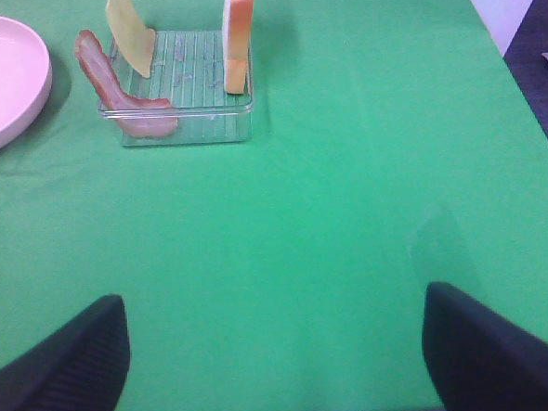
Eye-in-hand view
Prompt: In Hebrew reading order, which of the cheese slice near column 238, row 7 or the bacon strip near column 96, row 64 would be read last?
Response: the bacon strip

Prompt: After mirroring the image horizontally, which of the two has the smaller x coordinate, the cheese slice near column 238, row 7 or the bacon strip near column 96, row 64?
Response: the cheese slice

